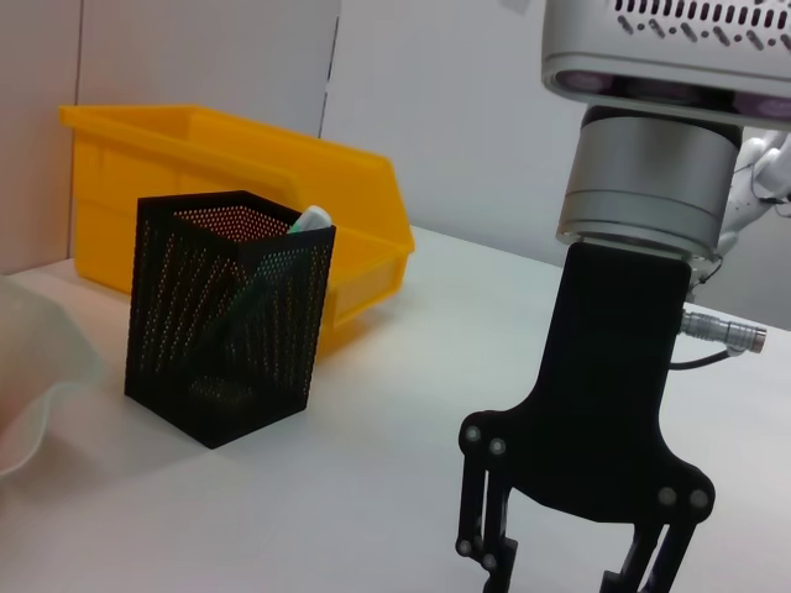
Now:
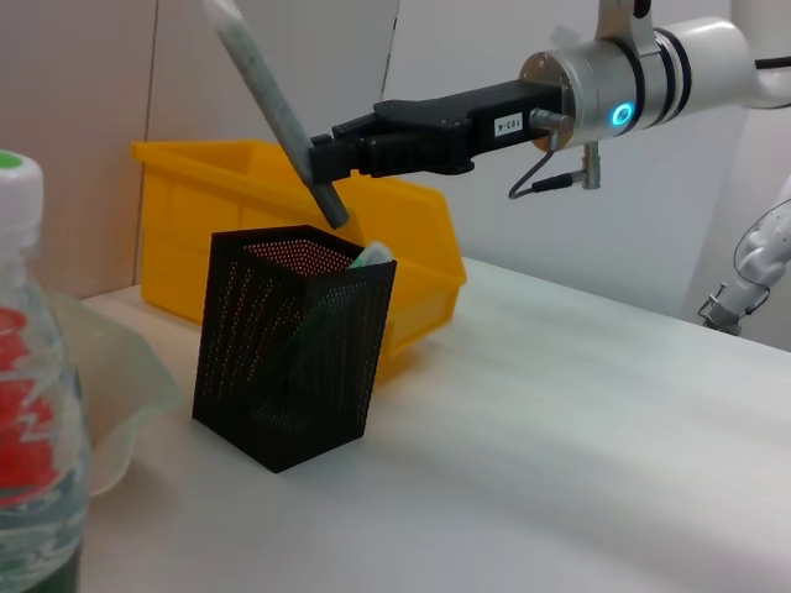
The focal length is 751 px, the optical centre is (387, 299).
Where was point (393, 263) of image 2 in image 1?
[332, 229]
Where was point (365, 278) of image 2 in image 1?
[302, 244]
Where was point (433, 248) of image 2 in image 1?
[380, 217]
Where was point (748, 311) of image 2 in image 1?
[702, 280]
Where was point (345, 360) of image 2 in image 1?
[283, 330]
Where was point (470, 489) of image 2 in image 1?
[414, 460]
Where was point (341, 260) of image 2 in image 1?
[279, 226]
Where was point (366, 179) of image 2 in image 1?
[309, 145]
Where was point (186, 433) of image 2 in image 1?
[119, 409]
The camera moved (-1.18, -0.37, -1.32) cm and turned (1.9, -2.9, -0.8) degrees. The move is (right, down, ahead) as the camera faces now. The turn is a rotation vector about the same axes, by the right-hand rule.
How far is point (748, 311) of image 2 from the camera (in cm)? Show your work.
Match in image 1: (702, 280)
Lens distortion: small
Without the rotation = (702, 280) rotated by (-1.9, 2.9, 0.8) degrees = (748, 310)
Parallax in y = 310 − 311 = -1 px, too small to triangulate
Estimated depth ≈ 199.4 cm
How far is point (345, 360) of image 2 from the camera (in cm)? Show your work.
Match in image 1: (283, 330)
Lens distortion: small
Without the rotation = (283, 330) rotated by (-1.9, 2.9, 0.8) degrees = (321, 354)
Parallax in x = 321 − 345 = -24 px
Pixels from centre = 321 − 387 = -66 px
Depth = (focal length × move right − pixels from centre × move ahead) / parallax = (751 × (-1.18) − (-66) × (-1.32)) / (-24) = (-886.18 − 87.12) / (-24) = -973.3 / (-24) = 40.6 cm
